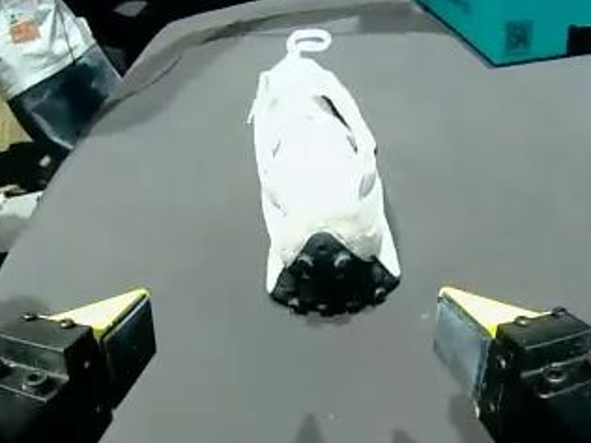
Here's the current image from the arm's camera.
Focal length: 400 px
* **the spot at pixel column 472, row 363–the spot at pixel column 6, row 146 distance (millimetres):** 2195
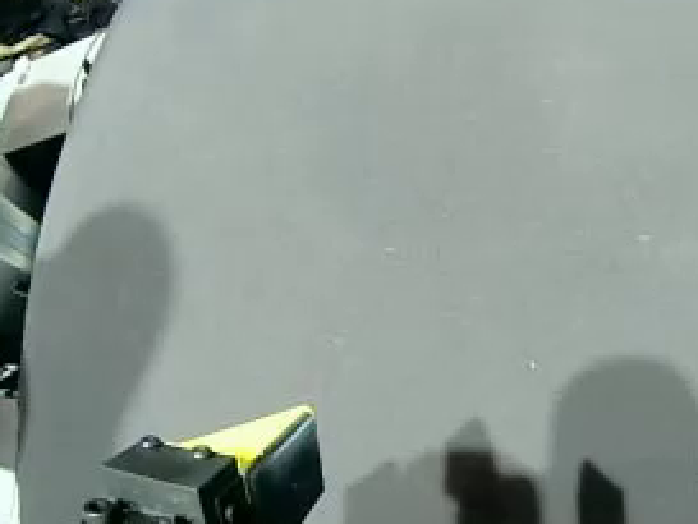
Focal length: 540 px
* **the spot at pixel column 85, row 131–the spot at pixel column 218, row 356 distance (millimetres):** 243
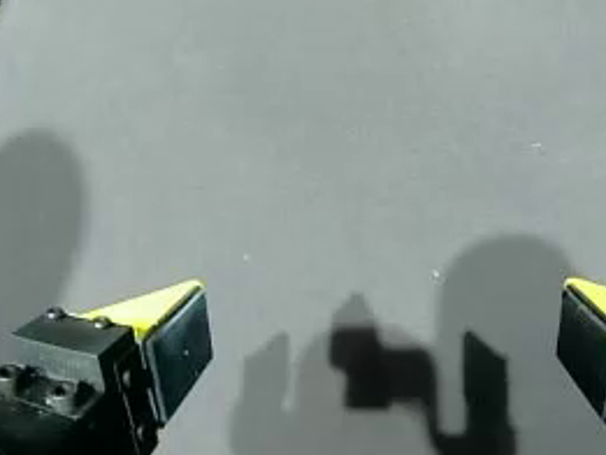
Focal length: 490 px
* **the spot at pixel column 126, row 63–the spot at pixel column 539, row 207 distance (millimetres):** 278
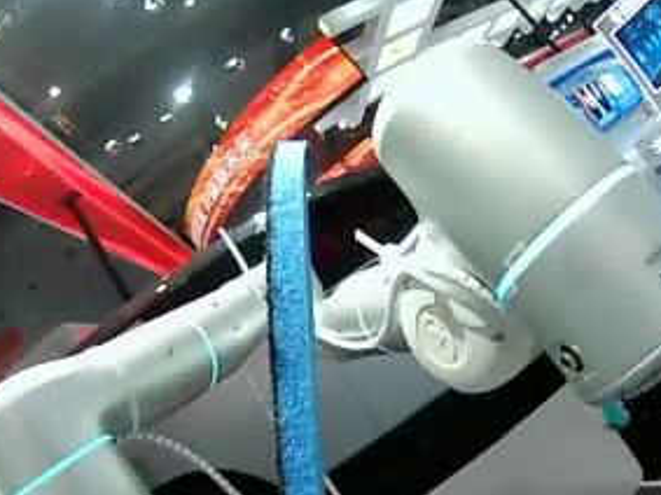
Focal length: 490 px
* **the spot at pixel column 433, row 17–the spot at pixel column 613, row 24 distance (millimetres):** 3045
